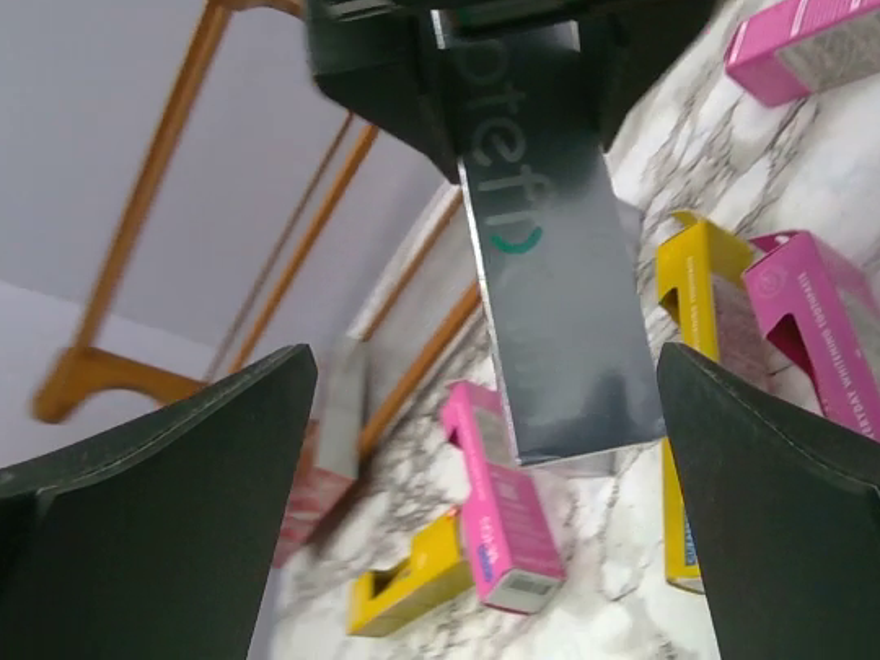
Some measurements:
> Left or right of the gripper: the long pink carton near (815,305)? Answer in a sentence.
In the photo, the long pink carton near (815,305) is found to the right of the gripper.
> How far must the end effector move forward until its tips are level with the long pink carton near (815,305)? Answer in a sentence.
Only counting the approach direction, the long pink carton near (815,305) is forward of the fingertip plane by 59 millimetres.
